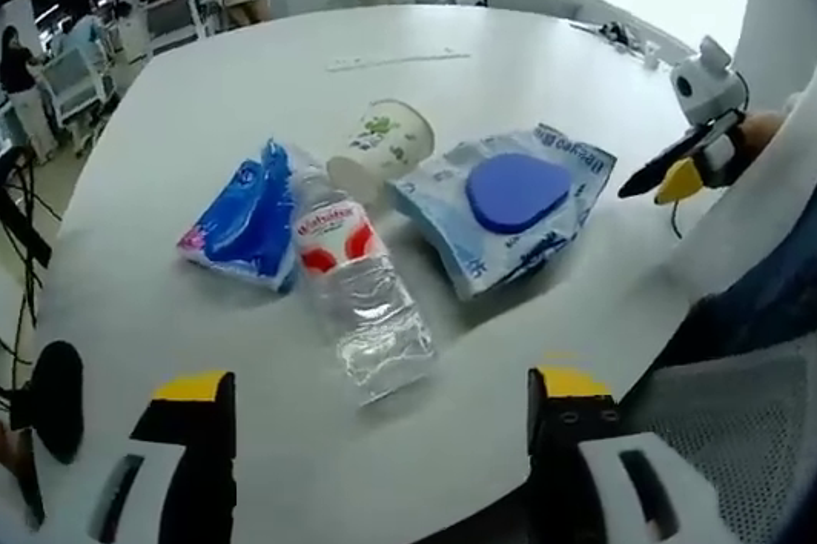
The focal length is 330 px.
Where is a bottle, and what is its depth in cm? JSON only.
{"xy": [383, 343], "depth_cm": 16.6}
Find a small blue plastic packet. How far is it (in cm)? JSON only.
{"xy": [240, 238], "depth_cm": 22.5}
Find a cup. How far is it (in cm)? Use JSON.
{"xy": [393, 139], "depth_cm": 26.0}
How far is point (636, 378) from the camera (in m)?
0.173
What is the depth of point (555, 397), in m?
0.083
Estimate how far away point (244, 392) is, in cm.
17.8
